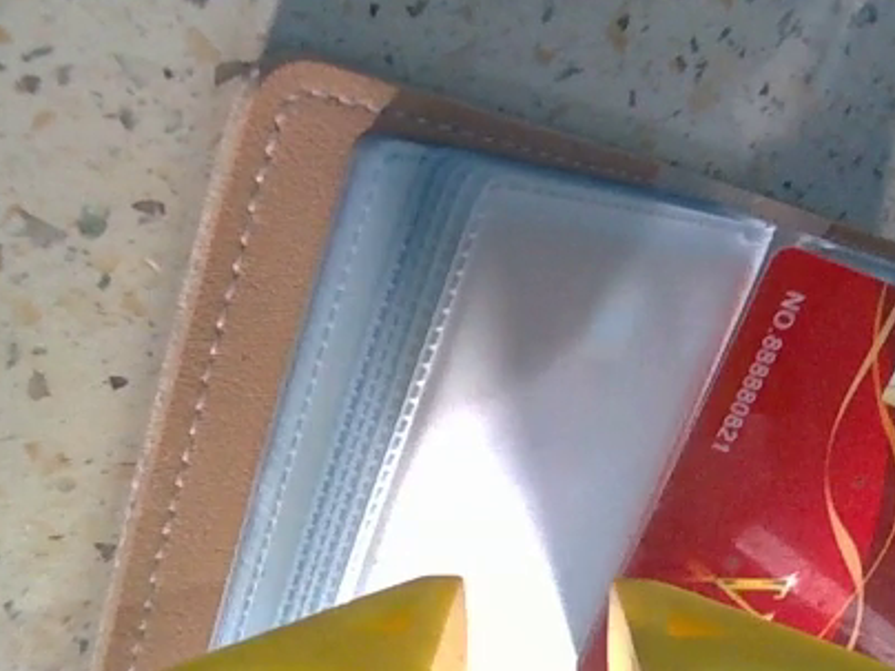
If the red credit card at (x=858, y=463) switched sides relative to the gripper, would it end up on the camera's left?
yes

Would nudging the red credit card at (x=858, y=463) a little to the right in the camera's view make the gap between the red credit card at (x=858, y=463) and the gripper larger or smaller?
larger

